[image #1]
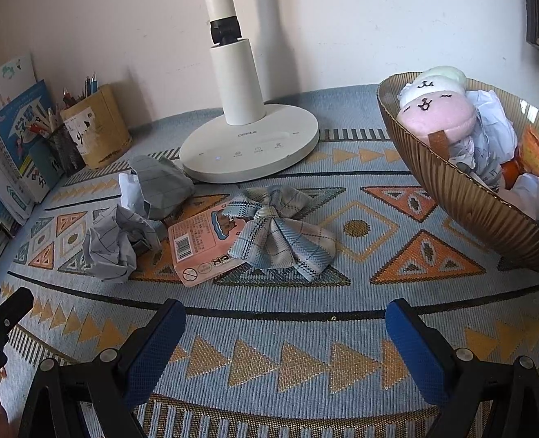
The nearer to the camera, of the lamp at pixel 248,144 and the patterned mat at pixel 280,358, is the patterned mat.
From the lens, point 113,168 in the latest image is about 316 millimetres away.
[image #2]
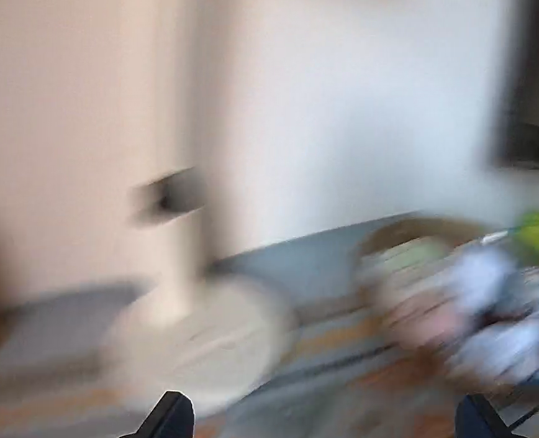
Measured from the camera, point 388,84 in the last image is 390 millimetres away.
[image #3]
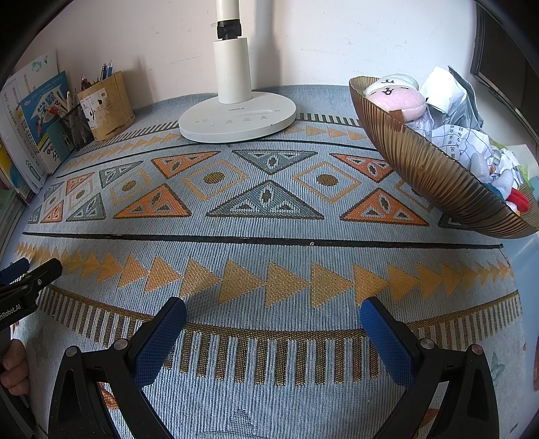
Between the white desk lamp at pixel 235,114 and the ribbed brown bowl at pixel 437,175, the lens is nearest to the ribbed brown bowl.
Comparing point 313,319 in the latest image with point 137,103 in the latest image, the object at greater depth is point 137,103 in the latest image.
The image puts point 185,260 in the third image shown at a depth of 127 millimetres.
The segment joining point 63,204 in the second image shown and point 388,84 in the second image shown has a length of 353 millimetres.
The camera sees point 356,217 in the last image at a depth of 145 millimetres.
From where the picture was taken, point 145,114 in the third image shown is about 295 millimetres away.
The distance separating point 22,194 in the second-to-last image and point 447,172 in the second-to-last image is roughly 499 millimetres.
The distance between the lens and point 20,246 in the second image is 328 millimetres.
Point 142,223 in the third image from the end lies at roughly 167 millimetres from the camera.
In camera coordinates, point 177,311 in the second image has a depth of 328 millimetres.
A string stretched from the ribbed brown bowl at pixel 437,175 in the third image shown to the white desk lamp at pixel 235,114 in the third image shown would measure 219 millimetres.
